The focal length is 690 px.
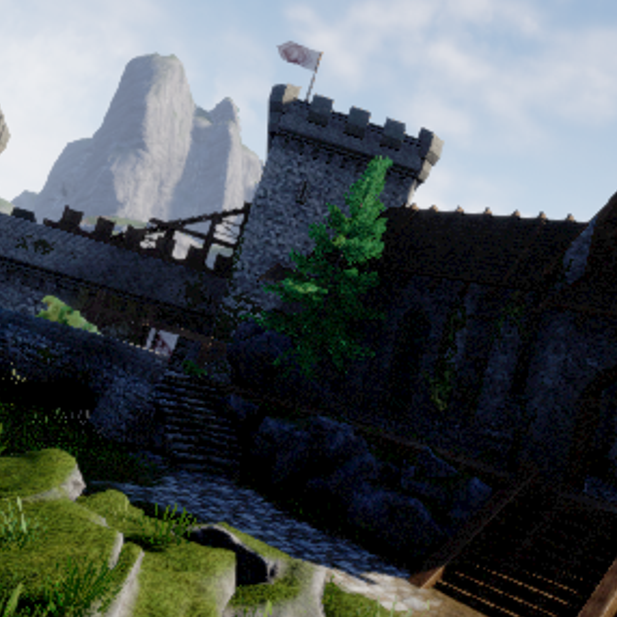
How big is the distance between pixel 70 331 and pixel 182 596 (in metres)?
15.4

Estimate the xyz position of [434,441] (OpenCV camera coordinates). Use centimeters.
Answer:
(453, 458, 2403)

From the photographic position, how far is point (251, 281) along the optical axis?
147 ft

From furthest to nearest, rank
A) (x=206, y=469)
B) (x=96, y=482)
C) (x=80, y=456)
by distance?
(x=206, y=469) → (x=80, y=456) → (x=96, y=482)

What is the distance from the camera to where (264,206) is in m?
45.1

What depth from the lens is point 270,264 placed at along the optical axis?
44.9 m

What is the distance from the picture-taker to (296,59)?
47.0m

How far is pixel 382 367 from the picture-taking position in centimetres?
2660

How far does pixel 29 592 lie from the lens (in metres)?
7.58

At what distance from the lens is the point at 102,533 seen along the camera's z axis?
8.98 m

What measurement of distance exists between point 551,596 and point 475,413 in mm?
10957

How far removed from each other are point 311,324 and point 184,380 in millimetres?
4944

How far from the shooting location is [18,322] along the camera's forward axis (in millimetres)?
23488

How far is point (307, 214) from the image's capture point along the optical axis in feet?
148

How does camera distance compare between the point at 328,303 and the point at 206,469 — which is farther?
the point at 328,303

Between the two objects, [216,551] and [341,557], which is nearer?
[216,551]

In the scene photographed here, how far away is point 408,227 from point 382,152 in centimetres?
1817

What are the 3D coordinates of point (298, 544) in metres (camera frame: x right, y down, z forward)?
(-0.10, 4.60, 13.96)

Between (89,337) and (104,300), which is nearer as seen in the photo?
(89,337)

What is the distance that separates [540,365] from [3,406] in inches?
601

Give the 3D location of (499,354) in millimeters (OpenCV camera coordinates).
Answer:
(6682, 1566, 23313)

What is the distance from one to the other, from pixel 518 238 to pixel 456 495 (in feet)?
40.8

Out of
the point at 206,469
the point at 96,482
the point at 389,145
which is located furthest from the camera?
the point at 389,145
